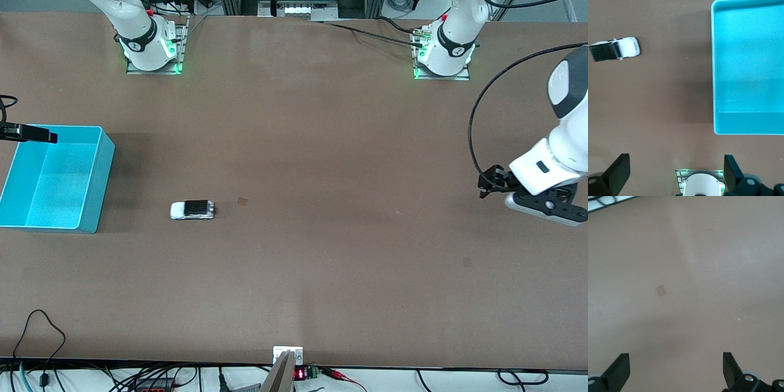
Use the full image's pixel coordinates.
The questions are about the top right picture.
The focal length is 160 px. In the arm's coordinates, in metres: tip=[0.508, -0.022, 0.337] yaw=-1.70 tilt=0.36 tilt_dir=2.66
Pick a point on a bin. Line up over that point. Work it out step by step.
Bin: pixel (755, 124)
Where the gripper would land: (699, 70)
Gap right in the picture ≈ 0.166 m
Gap up in the picture ≈ -0.136 m
Picture right, in the arm's axes = (cos(yaw), sin(yaw)) = (cos(-1.70), sin(-1.70)) = (-0.129, -0.992)
Picture up, in the arm's axes = (-sin(yaw), cos(yaw)) = (0.992, -0.129)
Move = gap right × picture right + gap up × picture up = 0.166 × (-0.129, -0.992) + (-0.136) × (0.992, -0.129) = (-0.156, -0.147) m
New position = tip + move = (0.508, -0.022) + (-0.156, -0.147) = (0.352, -0.169) m
Length of the move = √((-0.156)² + (-0.147)²) = 0.214 m
Lined up already (within 0.02 m)? 0.214 ≥ 0.02, so no
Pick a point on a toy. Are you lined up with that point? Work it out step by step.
Toy: pixel (615, 48)
Where the gripper would land: (699, 70)
Gap right in the picture ≈ -0.226 m
Gap up in the picture ≈ 0.063 m
Picture right, in the arm's axes = (cos(yaw), sin(yaw)) = (cos(-1.70), sin(-1.70)) = (-0.129, -0.992)
Picture up, in the arm's axes = (-sin(yaw), cos(yaw)) = (0.992, -0.129)
Move = gap right × picture right + gap up × picture up = -0.226 × (-0.129, -0.992) + 0.063 × (0.992, -0.129) = (0.092, 0.216) m
New position = tip + move = (0.508, -0.022) + (0.092, 0.216) = (0.600, 0.194) m
Length of the move = √(0.092² + 0.216²) = 0.235 m
Lined up (within 0.02 m)? 0.235 ≥ 0.02, so no
